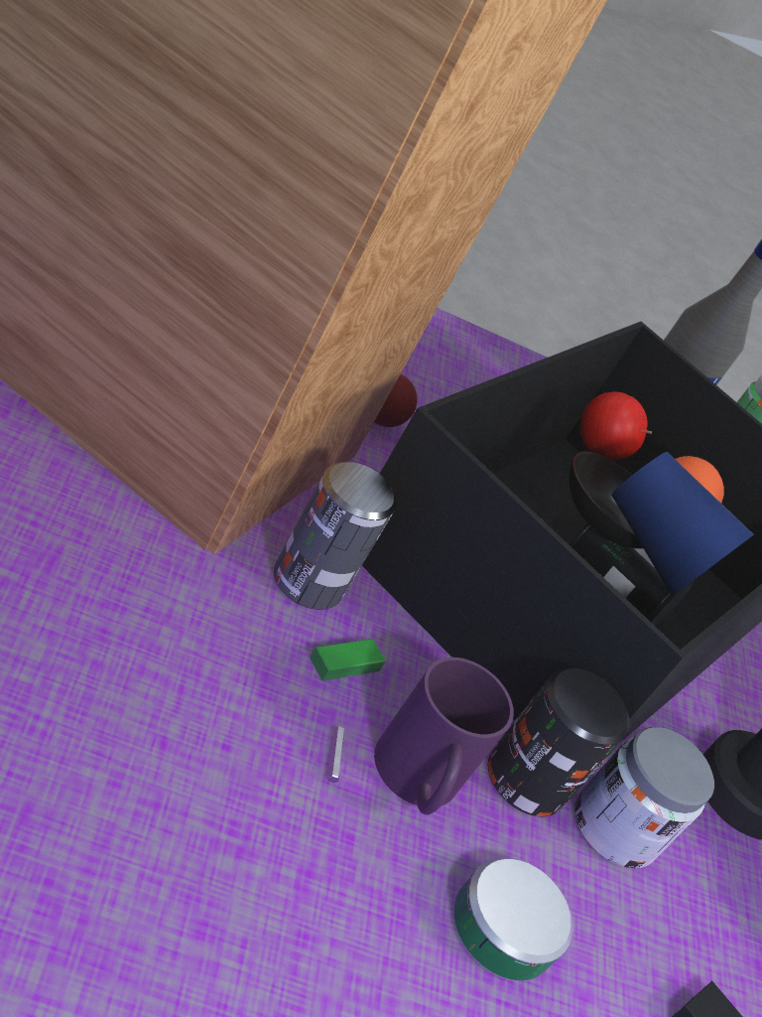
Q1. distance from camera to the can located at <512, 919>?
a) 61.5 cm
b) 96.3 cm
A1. b

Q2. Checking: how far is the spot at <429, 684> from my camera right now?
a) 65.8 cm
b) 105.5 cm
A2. b

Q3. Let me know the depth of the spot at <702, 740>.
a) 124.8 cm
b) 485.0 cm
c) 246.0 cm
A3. a

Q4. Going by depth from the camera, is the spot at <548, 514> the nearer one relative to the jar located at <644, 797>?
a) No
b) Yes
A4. a

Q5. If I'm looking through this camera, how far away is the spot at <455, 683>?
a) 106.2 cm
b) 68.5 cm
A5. a

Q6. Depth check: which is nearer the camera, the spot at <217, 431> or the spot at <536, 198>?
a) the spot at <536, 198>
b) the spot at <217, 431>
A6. b

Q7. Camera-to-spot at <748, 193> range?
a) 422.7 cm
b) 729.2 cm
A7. a

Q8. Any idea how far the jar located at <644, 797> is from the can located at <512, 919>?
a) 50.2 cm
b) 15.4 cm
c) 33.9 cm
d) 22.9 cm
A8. b

